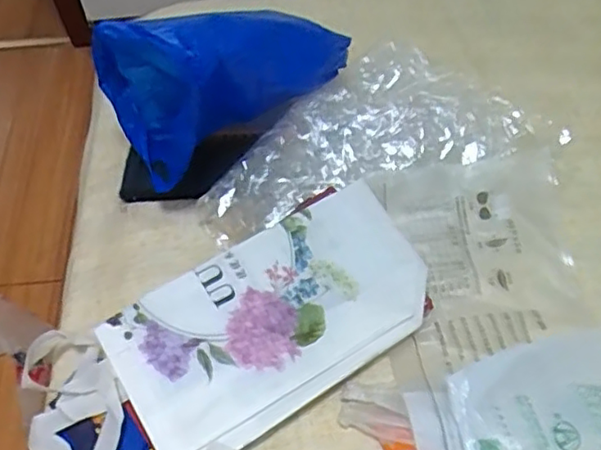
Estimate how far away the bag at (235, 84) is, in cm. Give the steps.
Opposite edges: (91, 55), (347, 55)
Physical span ≈ 28.1 cm
Span in the image = 347 − 91 = 256 px
Focal length ≈ 640 px
Depth = focal length × physical span ÷ span in the image = 640 × 28.1 ÷ 256 = 70.2 cm
